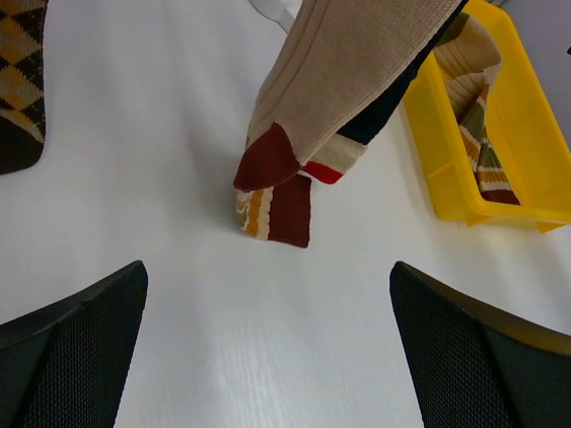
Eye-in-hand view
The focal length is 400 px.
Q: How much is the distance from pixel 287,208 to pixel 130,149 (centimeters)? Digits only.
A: 14
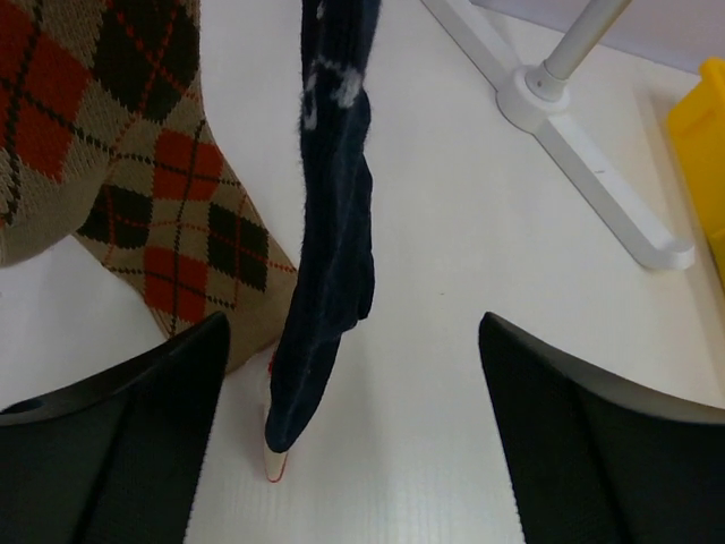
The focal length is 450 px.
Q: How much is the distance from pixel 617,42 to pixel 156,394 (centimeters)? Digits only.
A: 65
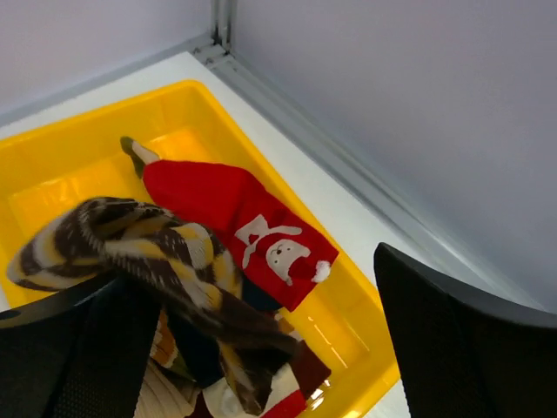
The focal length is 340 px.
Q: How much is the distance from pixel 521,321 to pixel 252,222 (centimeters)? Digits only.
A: 29
